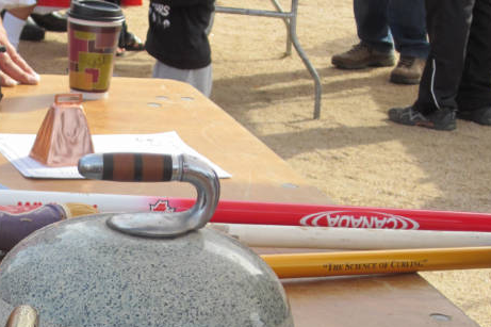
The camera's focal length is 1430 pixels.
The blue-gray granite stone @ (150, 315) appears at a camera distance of 1.23 m.
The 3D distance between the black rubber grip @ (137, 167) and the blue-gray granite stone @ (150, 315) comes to 0.15 m.
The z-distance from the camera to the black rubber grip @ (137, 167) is 1.30 m.
